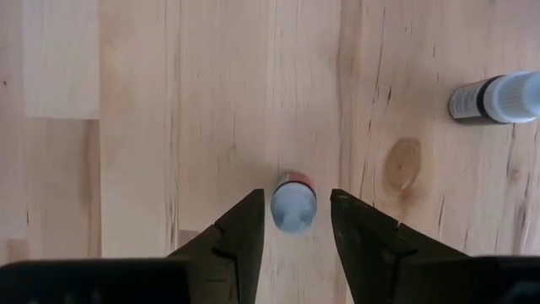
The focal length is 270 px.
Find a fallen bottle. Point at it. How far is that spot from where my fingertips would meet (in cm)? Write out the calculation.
Where the fingertips would meet: pixel (301, 199), depth ≈ 10.9 cm
Fallen bottle: pixel (498, 96), depth ≈ 9.5 cm
Ahead = object depth - fingertip depth = 9.5 - 10.9 = -1.4 cm
Right of the fingertips ≈ 6.8 cm
Down from the fingertips ≈ -3.8 cm
Distance = √(ahead² + right² + down²) = √((-1.4)² + 6.8² + (-3.8)²) = 7.9 cm
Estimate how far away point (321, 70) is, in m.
0.131
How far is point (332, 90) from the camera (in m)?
0.131
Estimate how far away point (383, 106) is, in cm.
12.9
